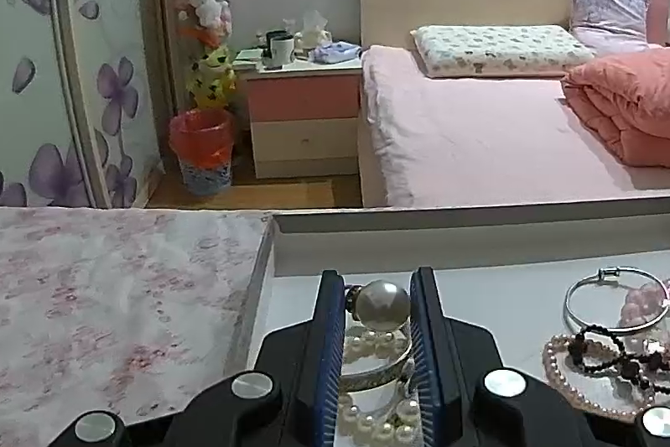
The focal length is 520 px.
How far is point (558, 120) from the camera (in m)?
1.463
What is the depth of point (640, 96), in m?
1.112
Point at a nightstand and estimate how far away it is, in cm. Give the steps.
Position in the image: (302, 105)
Edges: (299, 60), (302, 176)
Size in pixels = √((302 - 299)² + (176 - 60)²) = 116 px
True size ≈ 47.0 cm
Depth = focal length · true size / size in pixels = 520 · 47.0 / 116 = 210.7 cm
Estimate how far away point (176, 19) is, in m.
2.029
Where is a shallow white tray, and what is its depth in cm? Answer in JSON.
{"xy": [506, 263], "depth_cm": 34.7}
